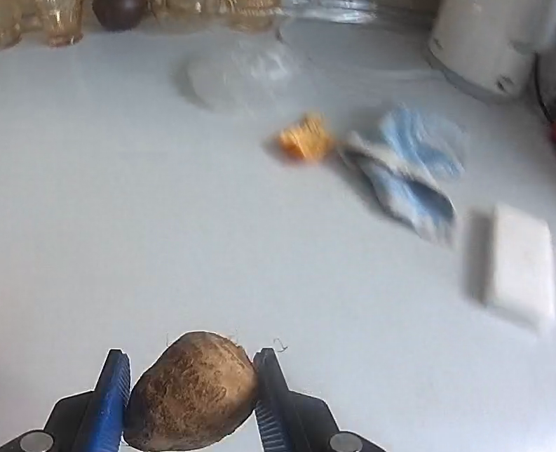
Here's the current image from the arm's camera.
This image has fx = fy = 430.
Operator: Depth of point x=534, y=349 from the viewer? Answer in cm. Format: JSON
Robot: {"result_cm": 27.6}
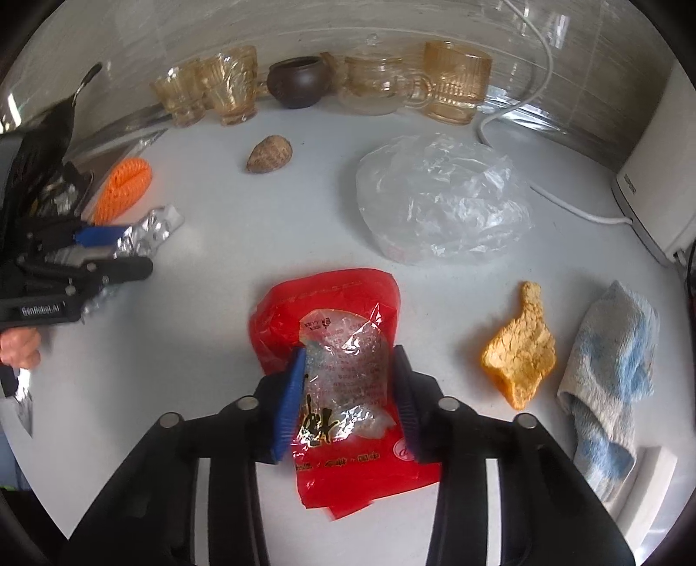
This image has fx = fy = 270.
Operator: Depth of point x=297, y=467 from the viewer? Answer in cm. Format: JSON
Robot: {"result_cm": 9.3}
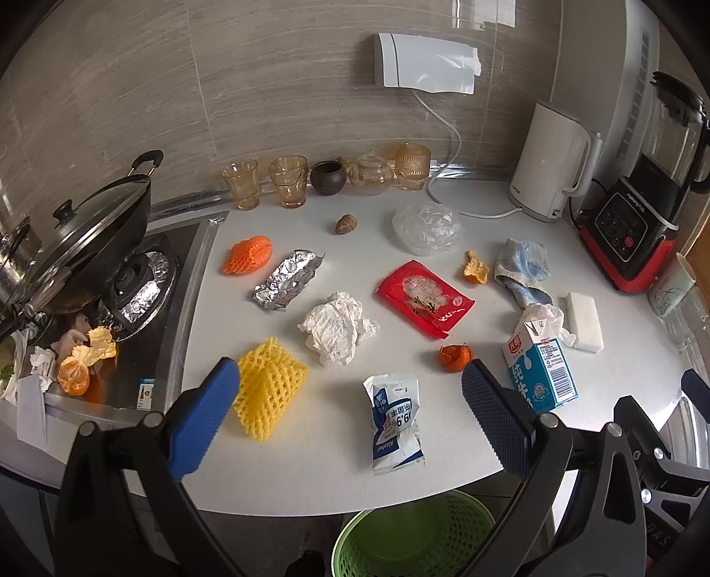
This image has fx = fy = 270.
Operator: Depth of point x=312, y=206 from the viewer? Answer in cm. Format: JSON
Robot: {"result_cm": 51.6}
